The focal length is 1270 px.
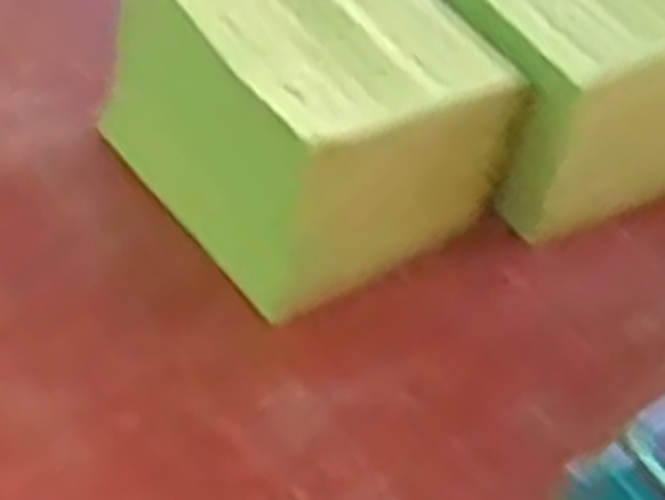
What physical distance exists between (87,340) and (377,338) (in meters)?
0.126

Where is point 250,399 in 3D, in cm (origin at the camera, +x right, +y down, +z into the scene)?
(-3.4, 6.2, 53.1)

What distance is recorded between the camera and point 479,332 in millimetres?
571

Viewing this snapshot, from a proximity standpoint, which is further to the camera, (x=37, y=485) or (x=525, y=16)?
(x=525, y=16)

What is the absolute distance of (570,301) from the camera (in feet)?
1.941

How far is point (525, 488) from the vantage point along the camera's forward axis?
51.1cm

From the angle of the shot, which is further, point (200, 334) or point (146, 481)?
point (200, 334)

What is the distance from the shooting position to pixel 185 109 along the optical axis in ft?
1.858

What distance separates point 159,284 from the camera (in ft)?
1.879

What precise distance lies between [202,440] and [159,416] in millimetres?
21

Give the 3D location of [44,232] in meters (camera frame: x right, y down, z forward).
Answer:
(-0.134, -0.008, 0.591)

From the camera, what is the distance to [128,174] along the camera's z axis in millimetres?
620

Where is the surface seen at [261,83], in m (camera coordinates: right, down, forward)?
(-0.030, -0.069, 0.524)

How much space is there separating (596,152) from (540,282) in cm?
7.3

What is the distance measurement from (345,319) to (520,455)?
3.89 inches

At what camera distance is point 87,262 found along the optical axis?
581mm

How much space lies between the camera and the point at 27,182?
611 millimetres

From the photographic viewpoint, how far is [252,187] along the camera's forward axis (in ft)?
1.782

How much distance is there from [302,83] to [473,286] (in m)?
0.132

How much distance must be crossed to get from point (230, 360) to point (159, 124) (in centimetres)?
12.0
